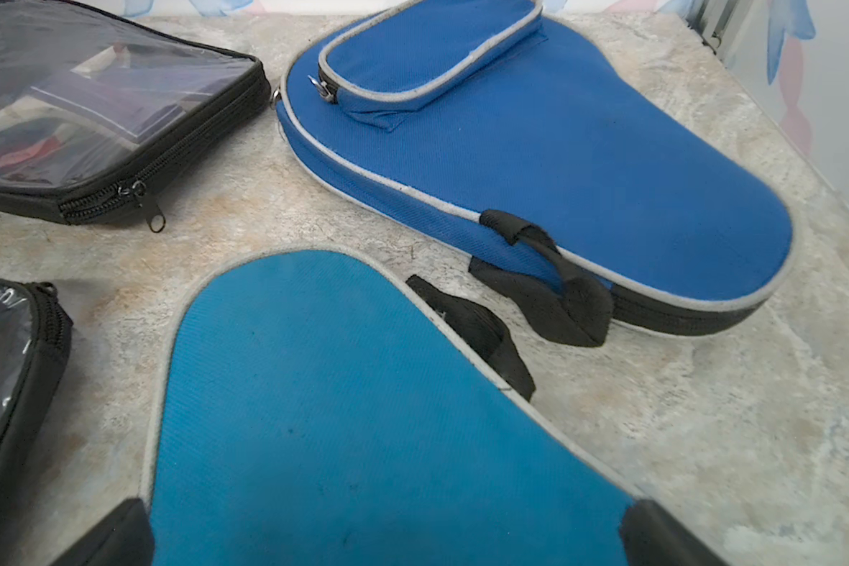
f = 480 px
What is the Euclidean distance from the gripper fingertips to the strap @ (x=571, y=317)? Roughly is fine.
around 14cm
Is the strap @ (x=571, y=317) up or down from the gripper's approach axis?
down
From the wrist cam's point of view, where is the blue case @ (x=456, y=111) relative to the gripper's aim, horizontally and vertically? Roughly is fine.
3cm right; 3cm up
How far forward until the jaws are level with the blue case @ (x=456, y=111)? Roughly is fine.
around 22cm
